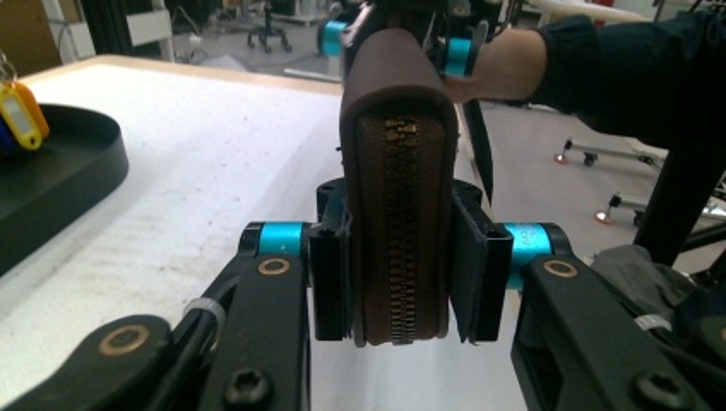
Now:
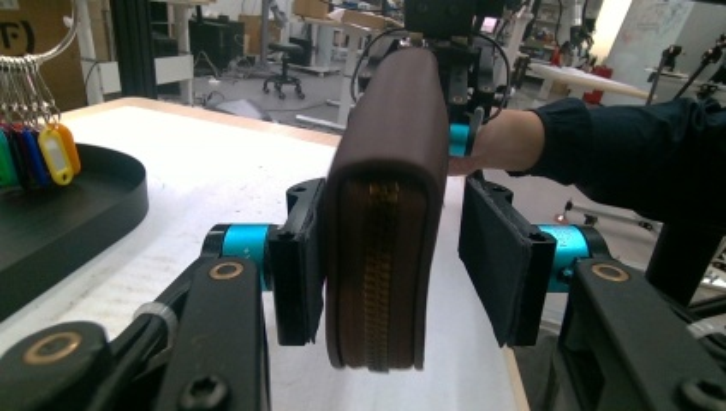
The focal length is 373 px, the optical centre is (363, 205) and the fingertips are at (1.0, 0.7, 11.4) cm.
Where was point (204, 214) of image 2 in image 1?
[188, 171]
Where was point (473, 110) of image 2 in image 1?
[476, 24]
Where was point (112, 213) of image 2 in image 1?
[88, 175]
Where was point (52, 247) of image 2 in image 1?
[25, 215]
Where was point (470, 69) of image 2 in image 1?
out of view
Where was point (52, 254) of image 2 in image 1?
[24, 219]
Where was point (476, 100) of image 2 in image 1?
[481, 13]
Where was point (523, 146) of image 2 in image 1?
[523, 70]
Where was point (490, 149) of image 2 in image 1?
[488, 74]
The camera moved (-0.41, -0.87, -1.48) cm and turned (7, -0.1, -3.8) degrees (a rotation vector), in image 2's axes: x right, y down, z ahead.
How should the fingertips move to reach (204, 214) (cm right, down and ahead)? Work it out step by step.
In image 1: (188, 171)
Lens distortion: small
With the camera's turn undone = (188, 171) rotated by (-7, 0.1, 3.8) degrees = (191, 205)
Disparity in x = 191 − 204 = -13 px
Pixels from centre = 191 − 363 = -172 px
Depth = (focal length × move right − pixels from centre × move ahead) ÷ disparity = (373 × (-0.41) − (-172) × (-1.48)) ÷ (-13) = (-152.93 − 254.56) ÷ (-13) = -407.49 ÷ (-13) = 31.3 cm
Right of the camera = (x − centre x) × depth ÷ focal length = (204 − 363) × 31.3 ÷ 373 = -13.3 cm
Down from the camera = (y − centre y) × depth ÷ focal length = (214 − 205) × 31.3 ÷ 373 = 0.8 cm
From the fingertips = (right, down, depth) − fingertips = (-13.3, 0.8, 31.3) − (1.0, 0.7, 11.4) = (-14.3, 0.1, 19.9) cm
Between the fingers? no
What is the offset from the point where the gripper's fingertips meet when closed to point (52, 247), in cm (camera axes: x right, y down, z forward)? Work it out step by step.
In image 1: (25, 215)
Lens distortion: small
With the camera's turn undone = (25, 215) rotated by (-7, 0.1, 3.8) degrees = (22, 238)
Disparity in x = 22 − 52 = -30 px
Pixels from centre = 22 − 363 = -341 px
Depth = (focal length × move right − pixels from centre × move ahead) ÷ disparity = (373 × (-0.41) − (-341) × (-1.48)) ÷ (-30) = (-152.93 − 504.68) ÷ (-30) = -657.61 ÷ (-30) = 21.9 cm
Right of the camera ≈ -18.5 cm
Down from the camera ≈ 2.5 cm
From the fingertips = (right, down, depth) − fingertips = (-18.5, 2.5, 21.9) − (1.0, 0.7, 11.4) = (-19.5, 1.8, 10.5) cm
Between the fingers? no
